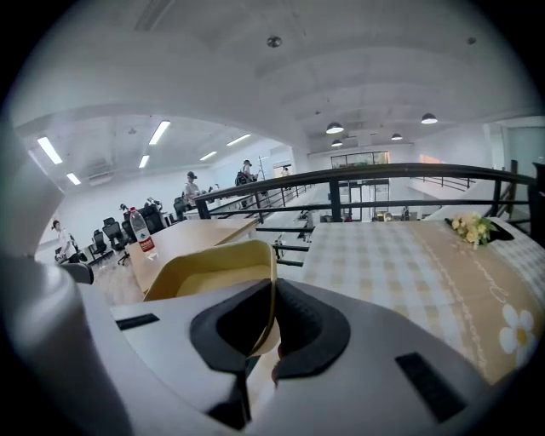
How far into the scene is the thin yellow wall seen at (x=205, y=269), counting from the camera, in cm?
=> ~15.6 cm
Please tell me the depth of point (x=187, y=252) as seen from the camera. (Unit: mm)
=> ~599 mm
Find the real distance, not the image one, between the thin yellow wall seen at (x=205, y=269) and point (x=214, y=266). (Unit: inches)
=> ~0.6 in
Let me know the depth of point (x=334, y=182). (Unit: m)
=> ~0.740 m
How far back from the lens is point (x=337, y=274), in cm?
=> ~30.2 cm
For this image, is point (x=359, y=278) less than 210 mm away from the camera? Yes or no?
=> no
